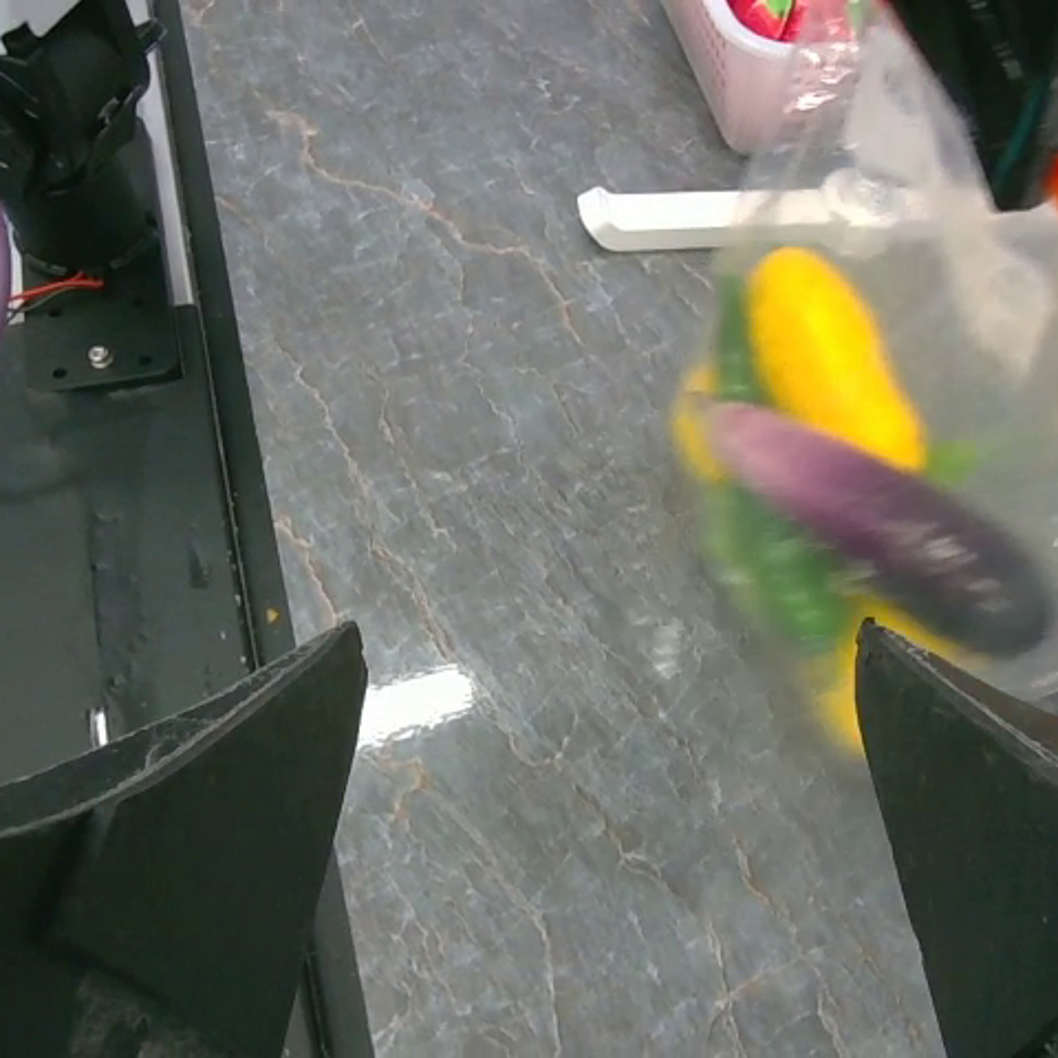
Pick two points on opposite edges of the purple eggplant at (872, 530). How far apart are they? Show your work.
Actual span ≈ 3.9 cm
Edge pixels: (849, 565), (911, 474)
Span in the image = √((911 - 849)² + (565 - 474)²) = 110 px
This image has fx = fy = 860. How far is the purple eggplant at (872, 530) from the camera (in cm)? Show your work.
Distance from the camera = focal length × actual span / span in the image = 860 × 3.9 / 110 = 30.5 cm
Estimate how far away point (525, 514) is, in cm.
44.3
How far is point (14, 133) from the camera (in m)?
0.355
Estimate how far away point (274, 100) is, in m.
0.554
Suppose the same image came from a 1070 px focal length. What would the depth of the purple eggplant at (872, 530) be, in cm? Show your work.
Distance from the camera = focal length × actual span / span in the image = 1070 × 3.9 / 110 = 37.9 cm
